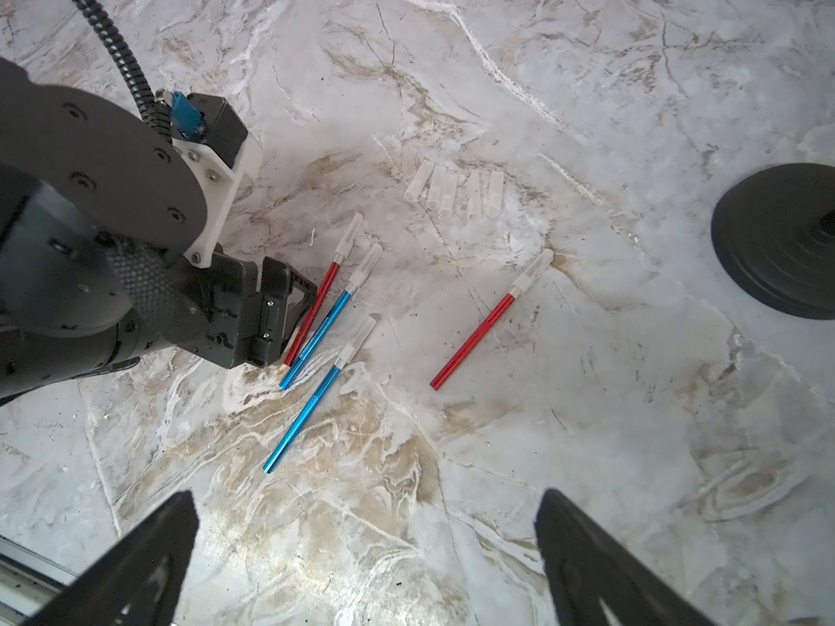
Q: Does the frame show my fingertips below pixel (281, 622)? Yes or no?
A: No.
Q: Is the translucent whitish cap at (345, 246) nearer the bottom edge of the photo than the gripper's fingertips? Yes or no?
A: No.
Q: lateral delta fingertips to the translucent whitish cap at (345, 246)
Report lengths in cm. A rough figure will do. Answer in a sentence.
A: Relative to the jaws, the side-to-side position of the translucent whitish cap at (345, 246) is 2 cm to the left.
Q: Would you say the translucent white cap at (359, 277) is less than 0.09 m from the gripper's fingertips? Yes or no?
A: No
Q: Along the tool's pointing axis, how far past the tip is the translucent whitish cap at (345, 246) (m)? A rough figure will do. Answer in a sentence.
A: The remaining forward travel before the fingers are even with the translucent whitish cap at (345, 246) is 0.25 m.
